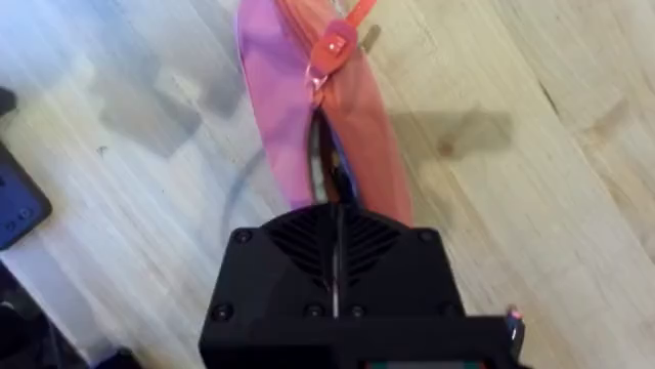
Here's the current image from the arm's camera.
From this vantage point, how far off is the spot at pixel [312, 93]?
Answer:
21.2 cm
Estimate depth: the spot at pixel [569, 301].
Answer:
30.7 cm
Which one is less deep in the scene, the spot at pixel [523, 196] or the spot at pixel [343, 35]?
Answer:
the spot at pixel [343, 35]
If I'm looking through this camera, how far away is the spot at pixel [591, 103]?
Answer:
28.3 cm
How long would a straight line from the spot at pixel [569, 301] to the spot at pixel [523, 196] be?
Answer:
9.8 cm
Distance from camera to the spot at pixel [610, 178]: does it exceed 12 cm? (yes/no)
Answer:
yes
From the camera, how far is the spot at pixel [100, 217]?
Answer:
31.4 cm
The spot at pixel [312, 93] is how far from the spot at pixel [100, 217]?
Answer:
22.5 cm
